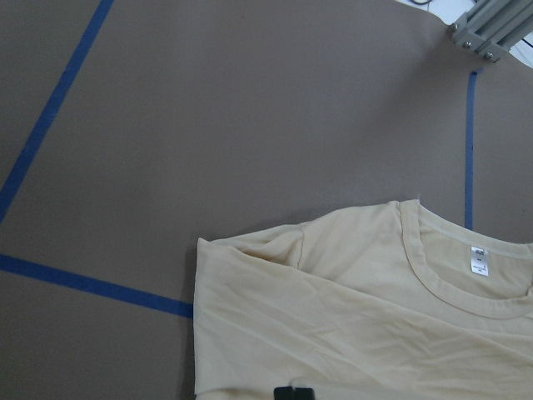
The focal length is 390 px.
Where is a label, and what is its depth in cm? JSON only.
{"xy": [480, 256], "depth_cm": 38.4}
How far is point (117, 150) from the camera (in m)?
0.31
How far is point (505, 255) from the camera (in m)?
0.39
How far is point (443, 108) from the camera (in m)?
0.43
